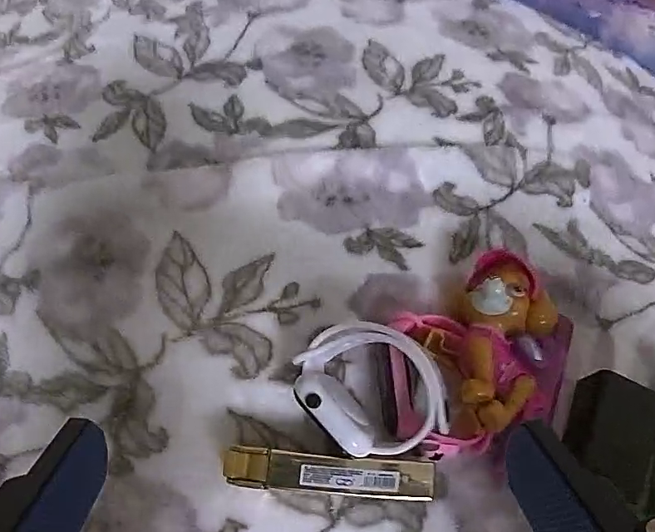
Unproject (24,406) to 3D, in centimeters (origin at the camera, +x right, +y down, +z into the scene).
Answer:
(-13.8, 6.4, 19.8)

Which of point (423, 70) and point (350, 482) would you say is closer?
point (350, 482)

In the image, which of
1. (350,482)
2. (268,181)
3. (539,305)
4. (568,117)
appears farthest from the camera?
(568,117)

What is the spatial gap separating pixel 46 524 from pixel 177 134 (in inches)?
9.16

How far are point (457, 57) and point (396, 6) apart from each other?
0.066 meters

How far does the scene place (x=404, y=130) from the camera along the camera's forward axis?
0.928ft

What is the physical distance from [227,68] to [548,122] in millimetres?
205

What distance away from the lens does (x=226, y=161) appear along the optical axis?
0.869ft

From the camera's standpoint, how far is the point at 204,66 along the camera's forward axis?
0.978 feet

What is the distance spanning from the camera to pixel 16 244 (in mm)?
231

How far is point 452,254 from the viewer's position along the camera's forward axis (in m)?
0.249

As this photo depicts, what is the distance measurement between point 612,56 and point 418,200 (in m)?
0.241

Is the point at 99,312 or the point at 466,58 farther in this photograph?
the point at 466,58

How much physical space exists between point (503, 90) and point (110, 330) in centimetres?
27.4

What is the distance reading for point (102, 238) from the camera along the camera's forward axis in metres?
0.238

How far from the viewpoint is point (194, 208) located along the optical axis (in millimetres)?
246

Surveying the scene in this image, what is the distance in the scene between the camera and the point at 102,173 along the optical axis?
257 mm

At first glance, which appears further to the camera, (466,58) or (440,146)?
(466,58)

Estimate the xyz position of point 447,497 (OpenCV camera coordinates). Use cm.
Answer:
(5.2, 9.8, 19.7)

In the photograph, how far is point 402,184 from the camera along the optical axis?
26.3 cm

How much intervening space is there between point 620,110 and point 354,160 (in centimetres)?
21.3

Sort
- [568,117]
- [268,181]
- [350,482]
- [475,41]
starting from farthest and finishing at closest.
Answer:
[475,41] → [568,117] → [268,181] → [350,482]

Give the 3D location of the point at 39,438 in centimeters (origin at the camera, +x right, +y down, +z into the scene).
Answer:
(-12.8, 7.6, 19.2)
